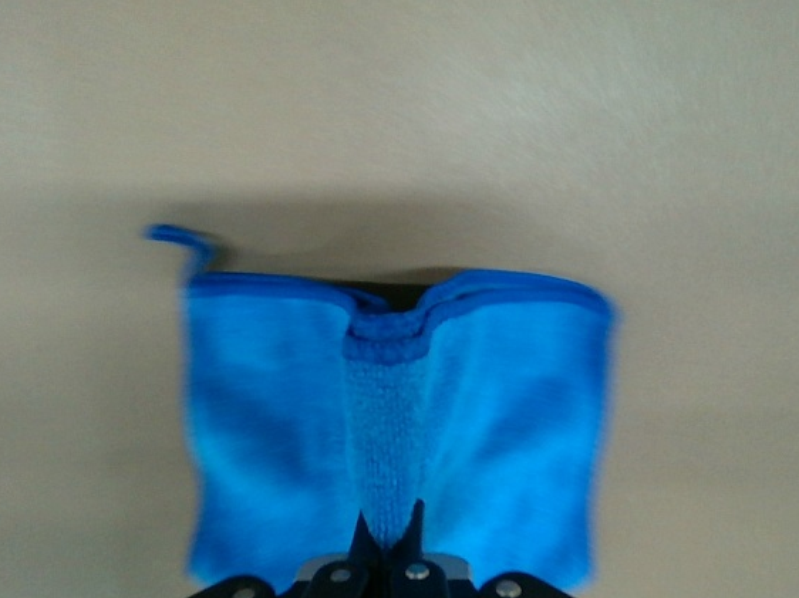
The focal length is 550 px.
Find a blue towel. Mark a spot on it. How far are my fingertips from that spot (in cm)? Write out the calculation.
Where the fingertips would meet: at (392, 529), depth ≈ 16.4 cm
Blue towel: at (404, 432), depth ≈ 14.8 cm
Ahead = object depth − fingertip depth = 14.8 − 16.4 = -1.6 cm
Right of the fingertips ≈ 0.4 cm
Down from the fingertips ≈ -3.2 cm
Distance = √(ahead² + right² + down²) = √((-1.6)² + 0.4² + (-3.2)²) = 3.6 cm
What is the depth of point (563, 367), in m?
0.197
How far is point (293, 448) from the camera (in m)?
0.192
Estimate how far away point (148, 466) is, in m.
0.227
